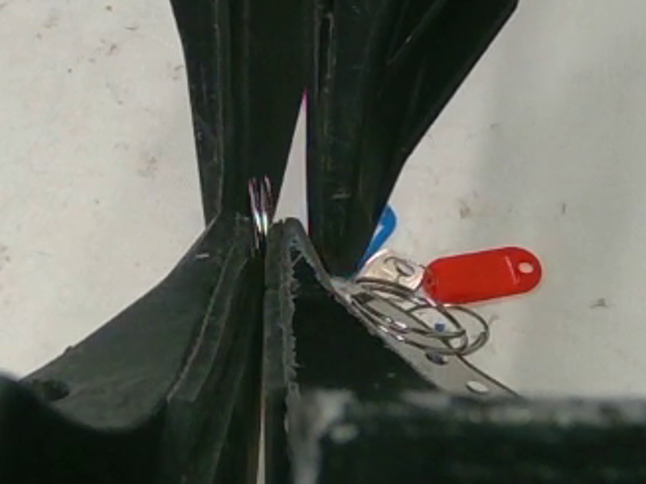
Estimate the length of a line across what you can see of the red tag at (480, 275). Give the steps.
Actual span ≈ 4.9 cm
Opposite edges: (423, 285), (540, 266)
Span in pixels = sqrt((540 - 423)^2 + (285 - 266)^2) = 119 px
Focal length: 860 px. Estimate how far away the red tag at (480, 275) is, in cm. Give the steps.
Distance = focal length * actual span / span in pixels = 860 * 4.9 / 119 = 35.4 cm
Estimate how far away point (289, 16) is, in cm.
16.7
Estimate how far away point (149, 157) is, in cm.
42.8
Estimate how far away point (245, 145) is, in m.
0.16
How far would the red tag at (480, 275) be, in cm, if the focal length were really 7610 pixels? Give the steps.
Distance = focal length * actual span / span in pixels = 7610 * 4.9 / 119 = 313.4 cm
